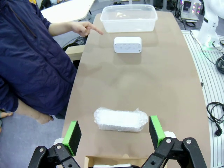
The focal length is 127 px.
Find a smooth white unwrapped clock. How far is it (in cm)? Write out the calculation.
Pixel: (128, 45)
Opposite edges: (113, 45), (141, 45)
Apparent size = 141 − 113 = 28 px
Physical size ≈ 13.4 cm
Depth = focal length × physical size ÷ apparent size = 127 × 13.4 ÷ 28 = 60.8 cm
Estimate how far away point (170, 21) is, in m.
0.740
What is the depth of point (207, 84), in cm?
61.8
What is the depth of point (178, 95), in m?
0.481
